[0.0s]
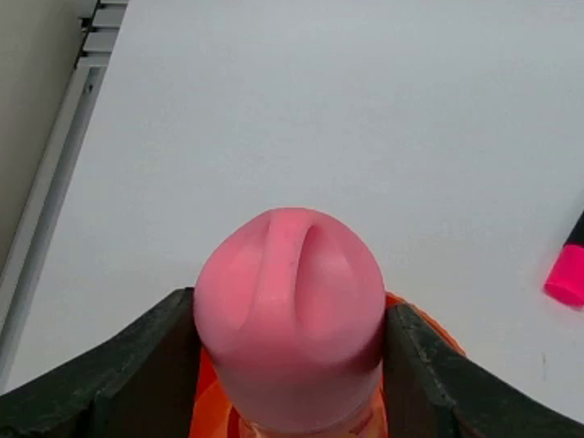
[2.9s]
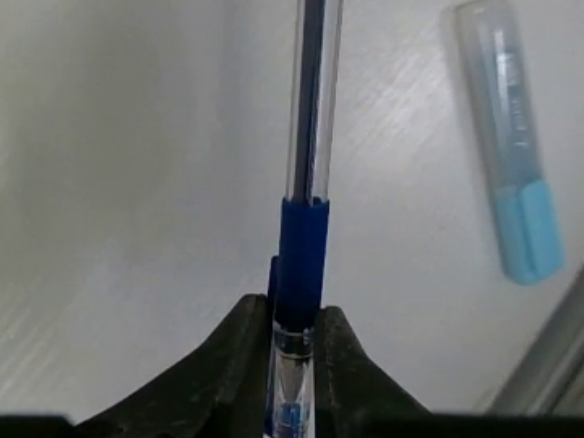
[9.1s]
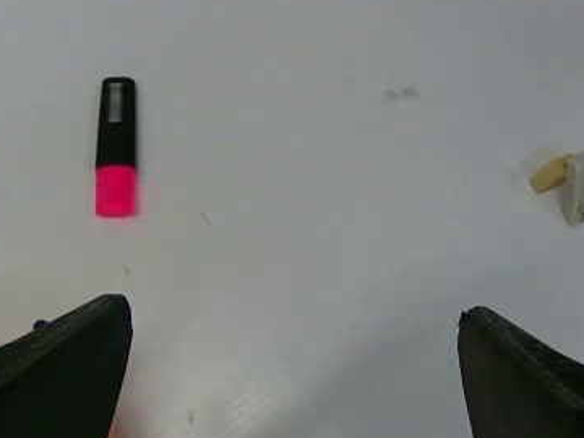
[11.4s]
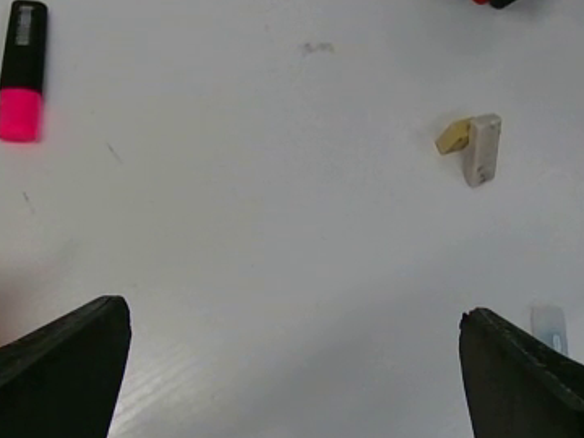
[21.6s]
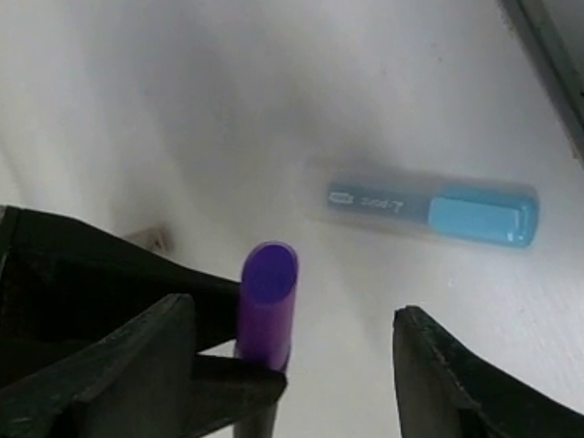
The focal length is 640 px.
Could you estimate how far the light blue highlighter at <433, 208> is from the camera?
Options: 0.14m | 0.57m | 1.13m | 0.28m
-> 0.28m
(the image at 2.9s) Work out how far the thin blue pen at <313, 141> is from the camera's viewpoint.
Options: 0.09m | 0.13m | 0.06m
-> 0.13m
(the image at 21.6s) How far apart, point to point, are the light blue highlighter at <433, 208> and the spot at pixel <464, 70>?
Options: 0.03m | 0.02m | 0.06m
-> 0.06m
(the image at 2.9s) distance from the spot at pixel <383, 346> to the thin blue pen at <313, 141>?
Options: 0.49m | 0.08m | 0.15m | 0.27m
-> 0.15m
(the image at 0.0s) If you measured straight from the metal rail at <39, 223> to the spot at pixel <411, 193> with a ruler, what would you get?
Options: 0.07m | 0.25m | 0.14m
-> 0.25m
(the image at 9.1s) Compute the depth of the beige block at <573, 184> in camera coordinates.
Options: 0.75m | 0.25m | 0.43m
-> 0.43m
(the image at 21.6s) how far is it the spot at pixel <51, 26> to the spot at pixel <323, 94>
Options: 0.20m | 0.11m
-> 0.20m
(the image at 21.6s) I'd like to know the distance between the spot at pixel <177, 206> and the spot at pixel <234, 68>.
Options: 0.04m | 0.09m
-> 0.09m
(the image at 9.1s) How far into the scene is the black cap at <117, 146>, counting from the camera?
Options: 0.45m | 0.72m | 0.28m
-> 0.45m
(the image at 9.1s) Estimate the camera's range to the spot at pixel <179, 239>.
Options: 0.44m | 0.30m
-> 0.44m
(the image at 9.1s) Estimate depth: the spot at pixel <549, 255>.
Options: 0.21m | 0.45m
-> 0.45m
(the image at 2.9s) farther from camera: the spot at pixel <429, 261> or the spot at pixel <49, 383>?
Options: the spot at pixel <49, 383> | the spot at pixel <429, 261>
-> the spot at pixel <429, 261>
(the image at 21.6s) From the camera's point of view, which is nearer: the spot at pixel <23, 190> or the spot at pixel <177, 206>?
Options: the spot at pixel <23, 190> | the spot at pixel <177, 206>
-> the spot at pixel <177, 206>
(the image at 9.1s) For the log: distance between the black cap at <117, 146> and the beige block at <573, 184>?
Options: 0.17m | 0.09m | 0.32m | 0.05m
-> 0.32m
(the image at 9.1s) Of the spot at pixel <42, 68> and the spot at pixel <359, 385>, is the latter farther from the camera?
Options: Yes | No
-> No
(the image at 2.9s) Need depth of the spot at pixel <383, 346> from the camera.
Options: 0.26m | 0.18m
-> 0.26m
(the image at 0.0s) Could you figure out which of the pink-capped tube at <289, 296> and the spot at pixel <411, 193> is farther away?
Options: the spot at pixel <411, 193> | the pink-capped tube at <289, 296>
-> the spot at pixel <411, 193>
